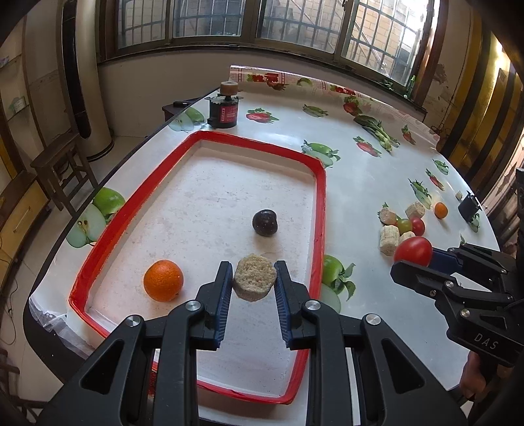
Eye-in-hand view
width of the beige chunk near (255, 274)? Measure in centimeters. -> about 2.2 centimetres
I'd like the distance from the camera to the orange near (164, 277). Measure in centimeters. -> about 14.2 centimetres
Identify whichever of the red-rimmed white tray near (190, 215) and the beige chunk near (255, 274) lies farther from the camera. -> the red-rimmed white tray
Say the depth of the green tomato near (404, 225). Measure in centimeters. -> about 23.6 centimetres
